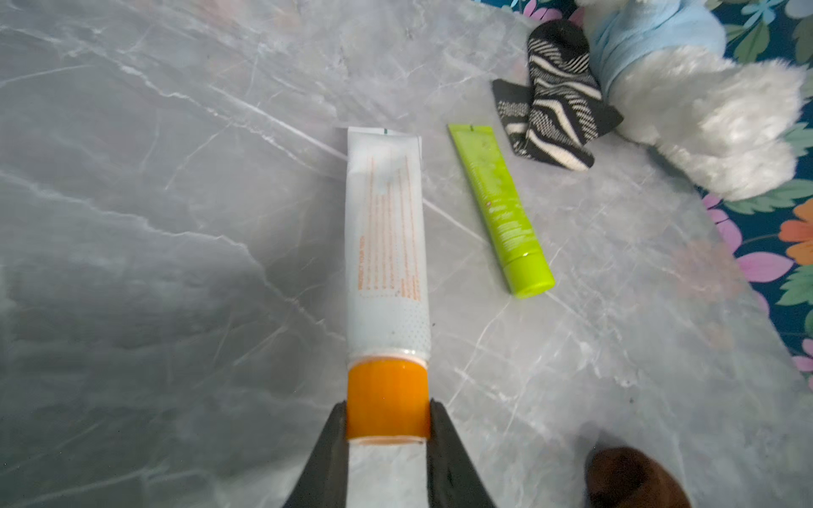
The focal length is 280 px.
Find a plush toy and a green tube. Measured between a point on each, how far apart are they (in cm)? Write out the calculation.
Plush toy: pixel (704, 110), depth ≈ 23.2 cm
Green tube: pixel (501, 206), depth ≈ 21.6 cm
Difference in the image plane ≈ 18.9 cm
Depth difference = 23.2 − 21.6 = 1.6 cm
Straight-line distance = √(difference in the image plane² + depth difference²) = √(18.9² + 1.6²) = 19.0 cm
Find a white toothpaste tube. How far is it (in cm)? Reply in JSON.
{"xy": [388, 229], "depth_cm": 11.6}
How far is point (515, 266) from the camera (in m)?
0.198
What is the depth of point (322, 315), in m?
0.167
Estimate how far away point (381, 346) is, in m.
0.094
